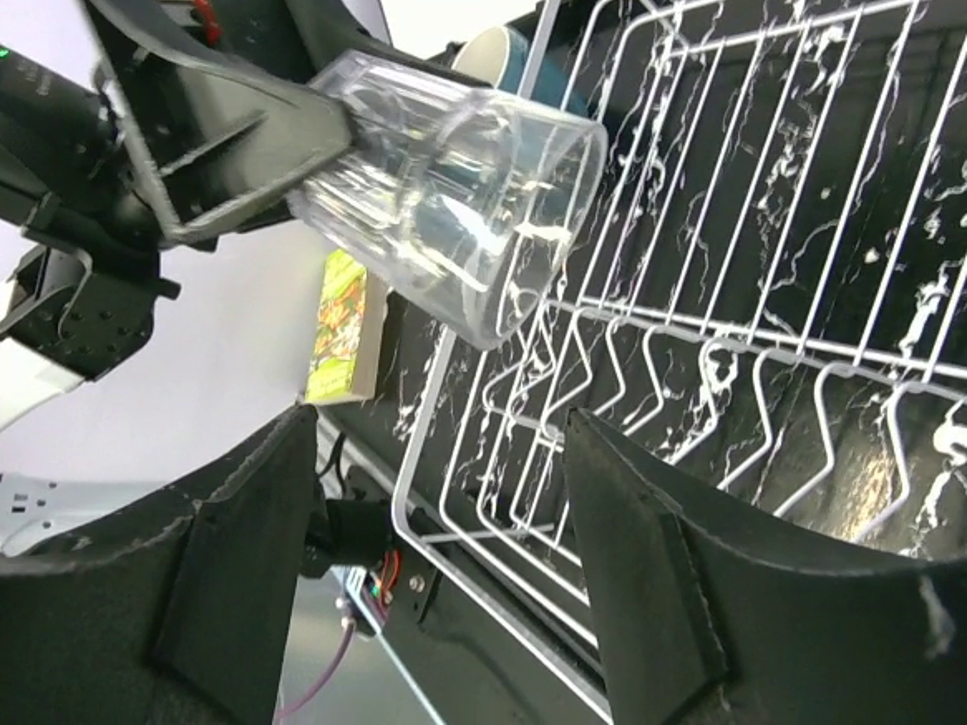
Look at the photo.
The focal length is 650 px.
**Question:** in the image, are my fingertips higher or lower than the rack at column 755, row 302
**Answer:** lower

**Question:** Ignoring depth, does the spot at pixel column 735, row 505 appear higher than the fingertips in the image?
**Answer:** no

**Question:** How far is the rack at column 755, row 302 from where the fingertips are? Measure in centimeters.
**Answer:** 31.0 cm

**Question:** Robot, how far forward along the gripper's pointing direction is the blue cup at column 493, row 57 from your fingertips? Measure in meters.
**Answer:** 0.419 m

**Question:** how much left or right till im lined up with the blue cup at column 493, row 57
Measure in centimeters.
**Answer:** 4.4 cm right

